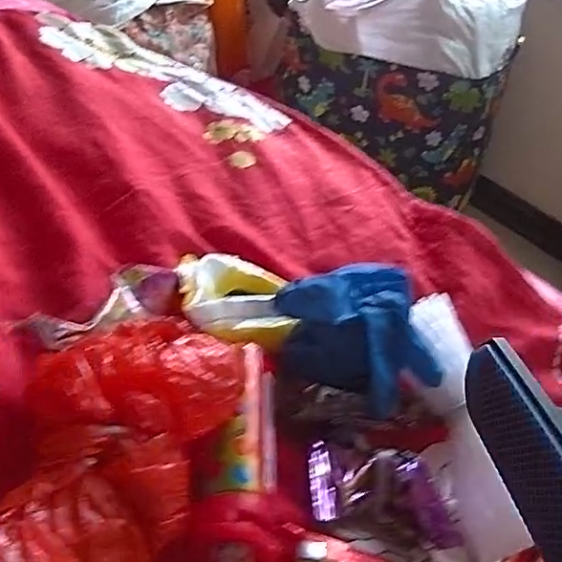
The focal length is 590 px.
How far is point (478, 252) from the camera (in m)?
0.36
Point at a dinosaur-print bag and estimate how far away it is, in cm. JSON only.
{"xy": [393, 103], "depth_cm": 114.4}
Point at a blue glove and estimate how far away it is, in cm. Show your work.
Pixel: (355, 333)
Endpoints: (285, 370), (412, 323)
Apparent size = √((412 − 285)² + (370 − 323)²) = 135 px
Physical size ≈ 6.1 cm
Depth = focal length × physical size / apparent size = 590 × 6.1 / 135 = 26.7 cm
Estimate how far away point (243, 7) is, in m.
1.59
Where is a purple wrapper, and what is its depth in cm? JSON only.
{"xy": [374, 486], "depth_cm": 20.8}
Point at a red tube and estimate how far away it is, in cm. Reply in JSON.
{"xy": [249, 476], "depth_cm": 18.2}
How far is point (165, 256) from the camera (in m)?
0.31
